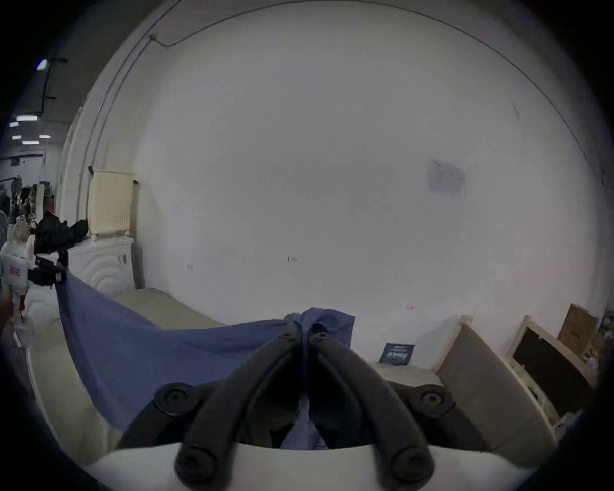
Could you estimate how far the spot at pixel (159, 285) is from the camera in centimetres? 105.7
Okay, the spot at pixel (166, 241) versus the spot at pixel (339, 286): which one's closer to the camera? spot at pixel (339, 286)
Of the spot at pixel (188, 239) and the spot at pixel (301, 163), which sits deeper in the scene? spot at pixel (188, 239)
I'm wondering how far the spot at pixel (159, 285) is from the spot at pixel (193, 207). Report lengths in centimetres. 71.1
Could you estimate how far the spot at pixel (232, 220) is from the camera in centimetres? 86.7
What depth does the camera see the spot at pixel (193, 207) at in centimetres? 90.5
